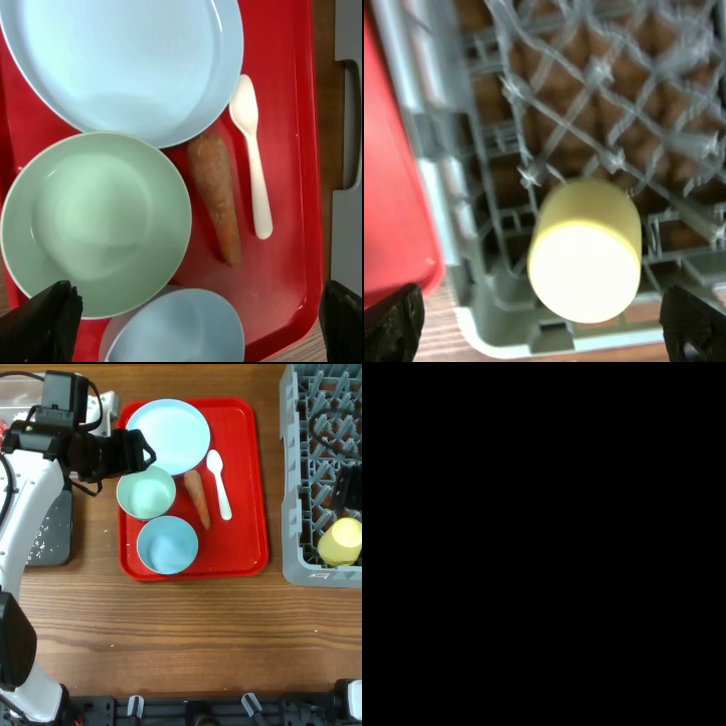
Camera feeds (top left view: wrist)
**So how far away from us is the green bowl at (95, 231) in this picture? Tell me briefly.**
Roughly 24.9cm.

**Say the depth of the pale blue plate at (120, 60). Tell me briefly.**
Its depth is about 25.3cm.

**point (122, 146) or point (332, 111) nearer to camera
Tell me briefly.**
Pretty sure it's point (122, 146).

**How far off is the green bowl at (95, 231) from the pale blue plate at (120, 60)? Tell me briefly.**
Around 13.1cm, point to point.

**Please compute the straight-line distance between point (72, 106) and point (107, 87). Tell me briefly.**
approx 3.0cm

**Looking at this photo, what's the depth of point (107, 87)? Tell me briefly.**
Estimated at 24.9cm.

